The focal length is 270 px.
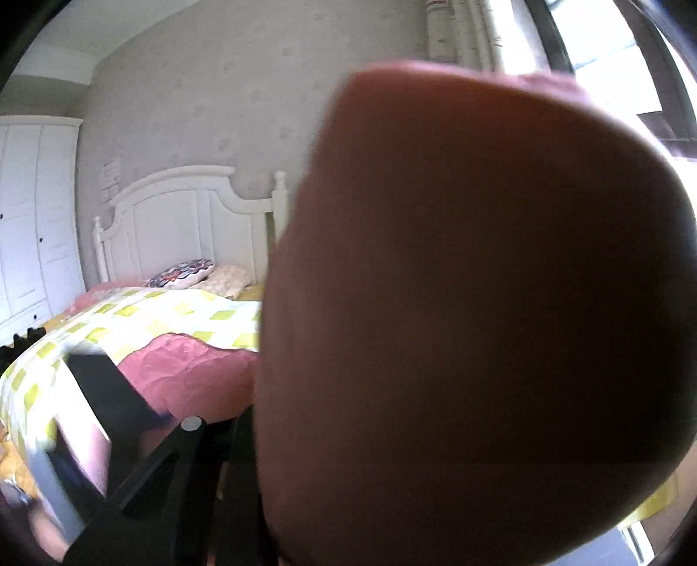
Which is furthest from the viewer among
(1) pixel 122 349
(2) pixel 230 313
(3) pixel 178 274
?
(3) pixel 178 274

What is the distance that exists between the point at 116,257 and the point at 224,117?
1.238m

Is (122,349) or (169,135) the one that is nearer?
(122,349)

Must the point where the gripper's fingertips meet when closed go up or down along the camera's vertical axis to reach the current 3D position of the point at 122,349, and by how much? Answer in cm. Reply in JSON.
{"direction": "down", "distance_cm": 8.8}

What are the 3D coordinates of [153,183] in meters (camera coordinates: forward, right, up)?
(1.260, -1.164, 0.636)

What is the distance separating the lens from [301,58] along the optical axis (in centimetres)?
102.5

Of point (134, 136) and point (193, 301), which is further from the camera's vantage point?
point (134, 136)

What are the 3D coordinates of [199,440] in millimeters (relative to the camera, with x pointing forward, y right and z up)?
(61, -42, -45)

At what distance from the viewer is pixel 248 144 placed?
1205mm

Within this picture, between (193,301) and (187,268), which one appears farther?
(187,268)

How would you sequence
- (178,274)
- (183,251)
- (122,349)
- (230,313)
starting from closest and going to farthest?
(122,349)
(230,313)
(178,274)
(183,251)

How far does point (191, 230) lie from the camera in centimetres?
133.5

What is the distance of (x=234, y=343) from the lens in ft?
1.553

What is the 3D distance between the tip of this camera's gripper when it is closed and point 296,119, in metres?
1.375

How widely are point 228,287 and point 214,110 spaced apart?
3.285ft

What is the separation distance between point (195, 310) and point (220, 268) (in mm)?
745

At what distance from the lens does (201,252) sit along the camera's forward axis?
1366 millimetres

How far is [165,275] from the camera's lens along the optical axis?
1.096 meters

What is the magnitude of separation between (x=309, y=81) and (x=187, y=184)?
87.8cm

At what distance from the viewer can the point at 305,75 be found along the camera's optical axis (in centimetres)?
106.7

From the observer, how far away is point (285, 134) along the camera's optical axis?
1187 millimetres

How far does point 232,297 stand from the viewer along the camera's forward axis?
3.885 ft

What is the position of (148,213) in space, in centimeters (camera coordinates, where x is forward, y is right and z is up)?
(131.5, -121.8, 45.5)

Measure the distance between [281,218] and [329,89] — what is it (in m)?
0.724

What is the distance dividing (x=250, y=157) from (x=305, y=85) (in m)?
0.485

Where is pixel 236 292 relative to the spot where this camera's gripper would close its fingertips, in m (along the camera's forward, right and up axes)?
(1.093, -0.511, 0.009)
